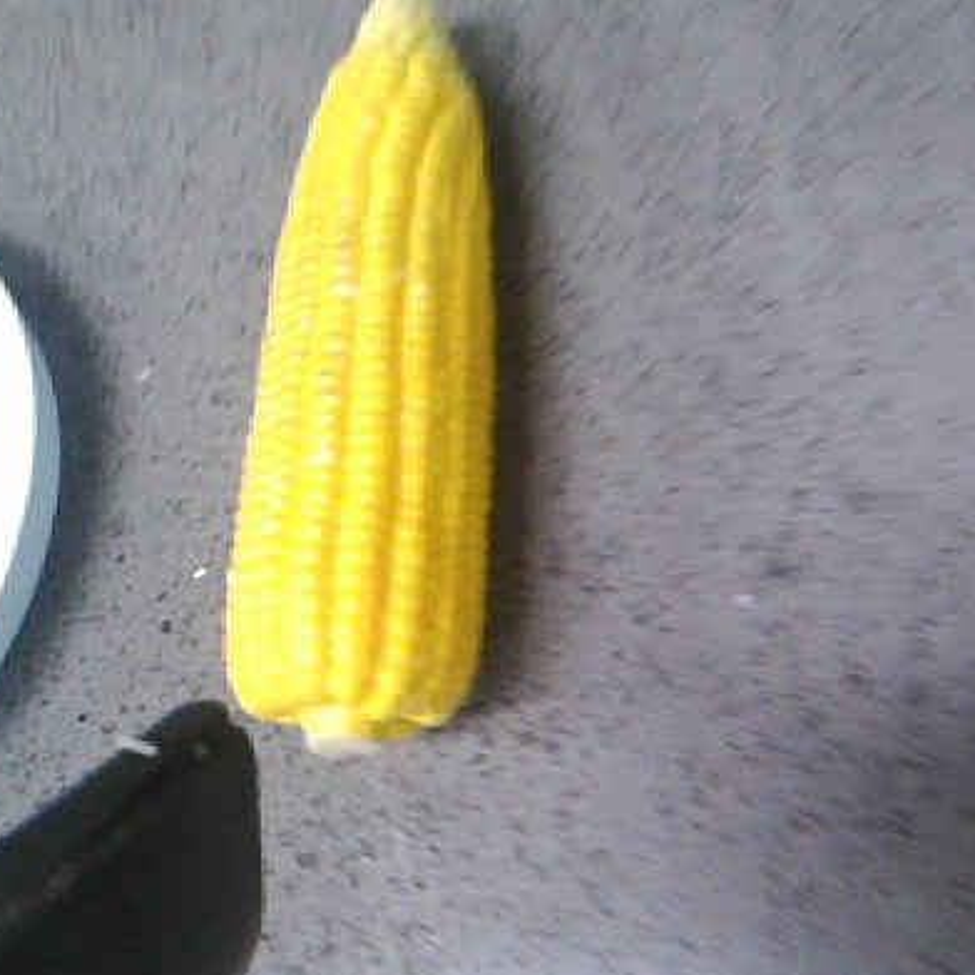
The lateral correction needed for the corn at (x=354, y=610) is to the left.
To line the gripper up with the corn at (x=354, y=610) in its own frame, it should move 5.5 centimetres to the left and 3.6 centimetres down.
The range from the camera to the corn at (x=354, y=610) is 22.5 centimetres.
